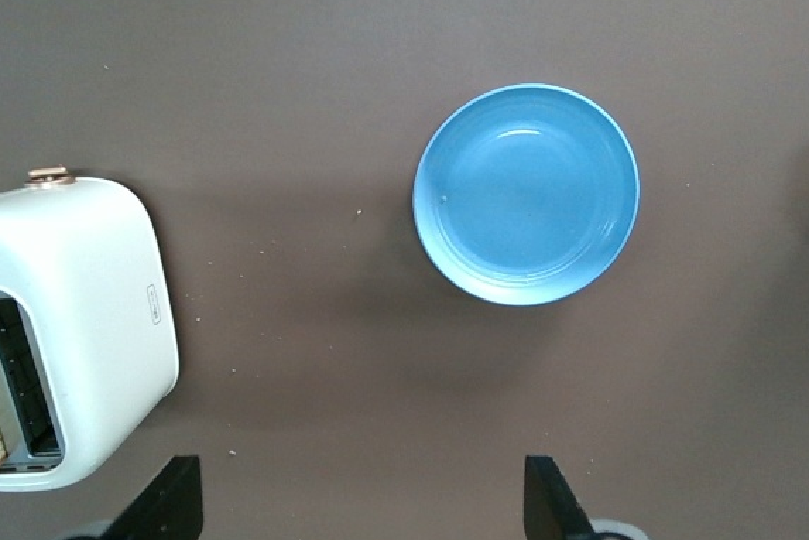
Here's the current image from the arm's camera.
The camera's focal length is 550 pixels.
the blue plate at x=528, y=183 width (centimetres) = 19.7
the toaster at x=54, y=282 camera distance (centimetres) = 37.8
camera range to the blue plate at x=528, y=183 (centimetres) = 49.7
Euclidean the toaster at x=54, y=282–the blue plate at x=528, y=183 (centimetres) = 38.6
